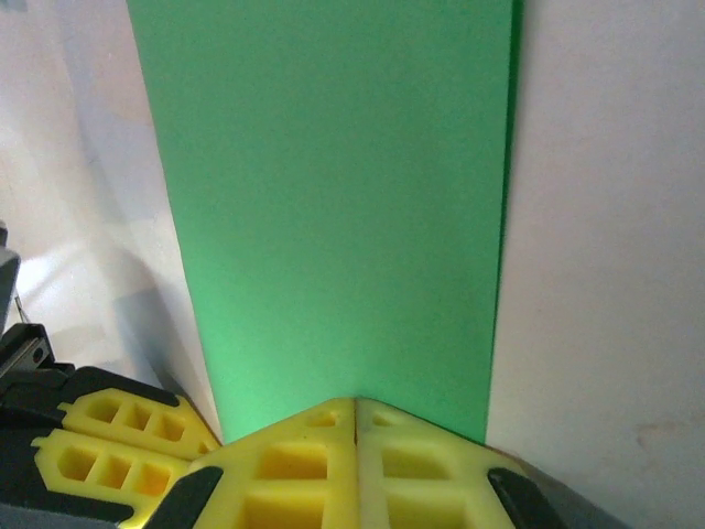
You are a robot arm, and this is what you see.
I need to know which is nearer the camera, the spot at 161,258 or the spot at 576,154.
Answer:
spot at 576,154
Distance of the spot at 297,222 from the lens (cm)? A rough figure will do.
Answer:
9
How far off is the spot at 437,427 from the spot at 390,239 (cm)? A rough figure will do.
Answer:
3
